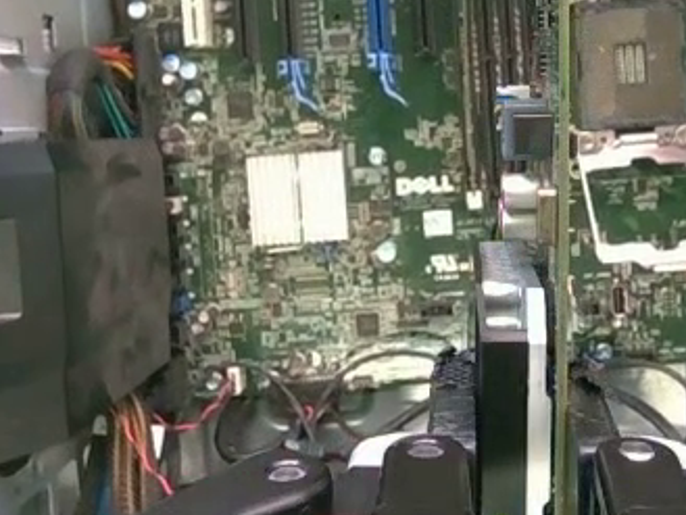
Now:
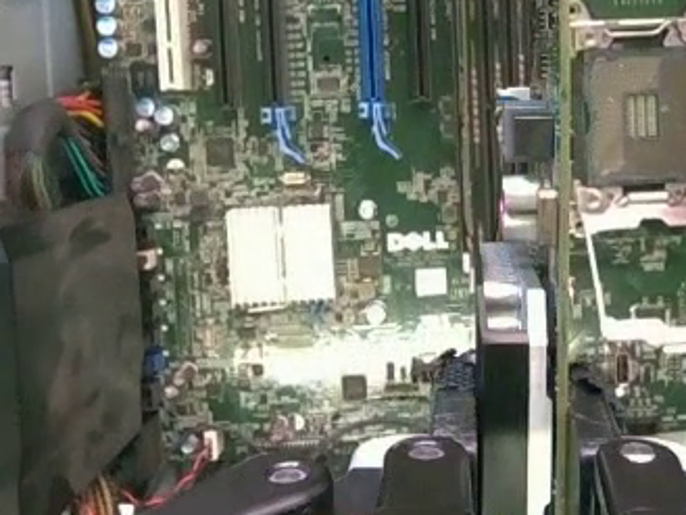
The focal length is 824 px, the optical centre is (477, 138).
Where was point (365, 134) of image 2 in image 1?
[374, 84]
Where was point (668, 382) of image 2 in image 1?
[663, 316]
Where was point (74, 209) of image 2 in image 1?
[109, 142]
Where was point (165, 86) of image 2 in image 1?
[189, 42]
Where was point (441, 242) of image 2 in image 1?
[446, 186]
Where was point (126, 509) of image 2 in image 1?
[157, 431]
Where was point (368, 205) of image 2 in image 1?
[377, 152]
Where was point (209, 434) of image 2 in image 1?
[232, 370]
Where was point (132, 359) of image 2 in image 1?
[161, 292]
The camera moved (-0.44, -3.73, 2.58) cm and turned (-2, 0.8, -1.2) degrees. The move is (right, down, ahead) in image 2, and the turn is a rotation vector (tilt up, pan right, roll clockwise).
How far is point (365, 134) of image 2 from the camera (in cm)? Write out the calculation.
In image 1: (374, 84)
Lens distortion: small
Corrected for the turn = (374, 84) rotated by (2, -0.8, 1.2) degrees = (363, 53)
Shift in y = 53 - 134 = -81 px
Pixels from centre = 53 - 138 = -85 px
Depth = (focal length * move down - pixels from centre * move ahead) / shift = (824 * (-3.73) - (-85) * 2.58) / (-81) = (-3073.52 - (-219.3)) / (-81) = -2854.22 / (-81) = 35.2 cm
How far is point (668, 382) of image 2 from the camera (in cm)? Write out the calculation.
In image 1: (663, 316)
Lens distortion: small
Corrected for the turn = (663, 316) rotated by (2, -0.8, 1.2) degrees = (646, 289)
Shift in y = 289 - 382 = -93 px
Pixels from centre = 289 - 138 = 151 px
Depth = (focal length * move down - pixels from centre * move ahead) / shift = (824 * (-3.73) - 151 * 2.58) / (-93) = (-3073.52 - 389.58) / (-93) = -3463.1 / (-93) = 37.2 cm
